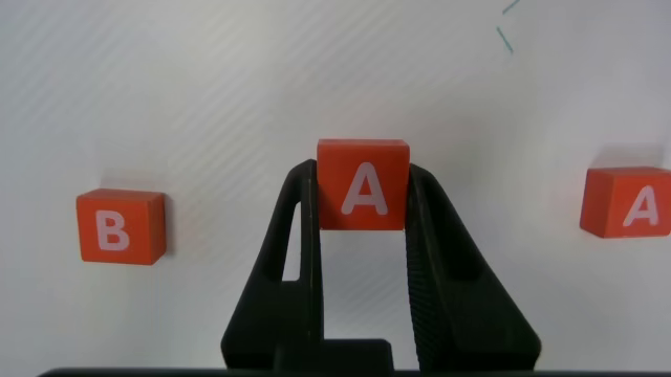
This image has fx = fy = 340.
Teleop here, how wide is the block at (362, 165) so I can set the jaws? Use centimetres.
2.9
Camera distance of the block at (362, 165)? Use centimetres.
11.0
